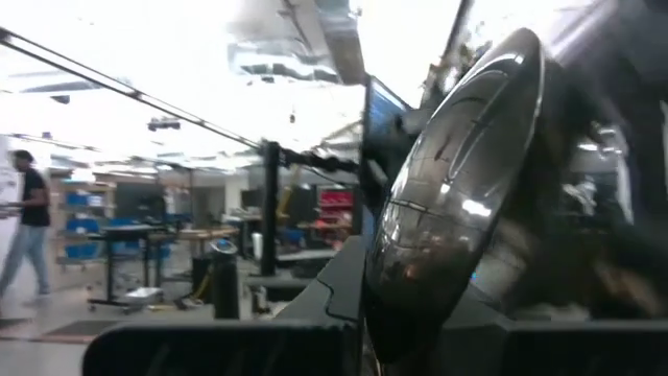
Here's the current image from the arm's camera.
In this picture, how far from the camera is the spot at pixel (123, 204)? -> Approx. 152.7 in.
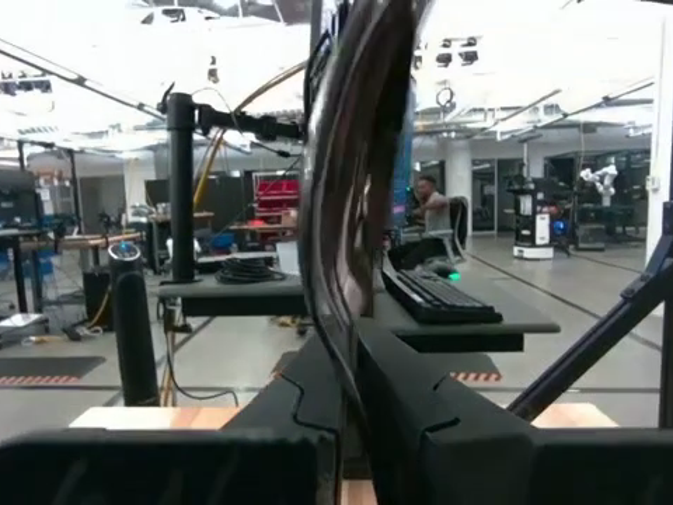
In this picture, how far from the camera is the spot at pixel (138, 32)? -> Approx. 165.2 in.
